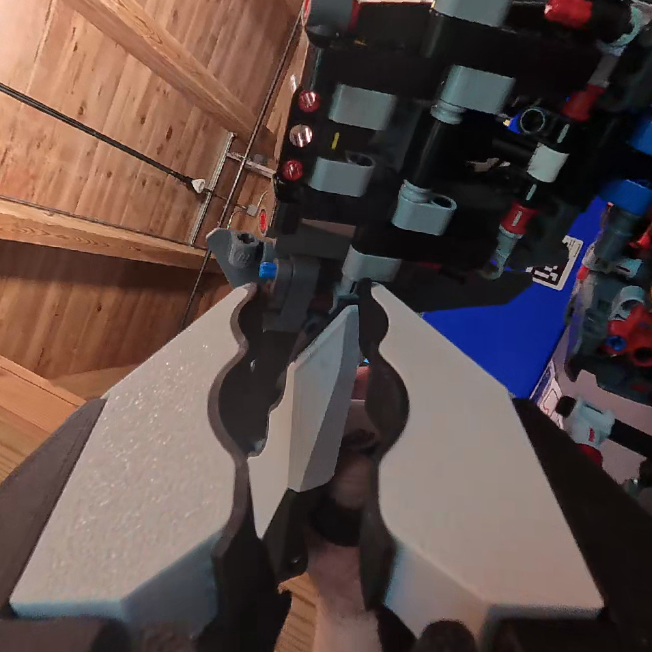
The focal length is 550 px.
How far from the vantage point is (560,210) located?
156 mm

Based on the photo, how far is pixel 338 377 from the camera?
15.8cm

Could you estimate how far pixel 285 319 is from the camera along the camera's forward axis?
0.153m

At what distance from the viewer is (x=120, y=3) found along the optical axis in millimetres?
2812

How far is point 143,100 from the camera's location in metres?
3.816

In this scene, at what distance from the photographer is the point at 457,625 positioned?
0.060 meters

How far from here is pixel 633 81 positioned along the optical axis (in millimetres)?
129

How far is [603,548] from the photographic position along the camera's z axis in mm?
70

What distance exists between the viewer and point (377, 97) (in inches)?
4.72
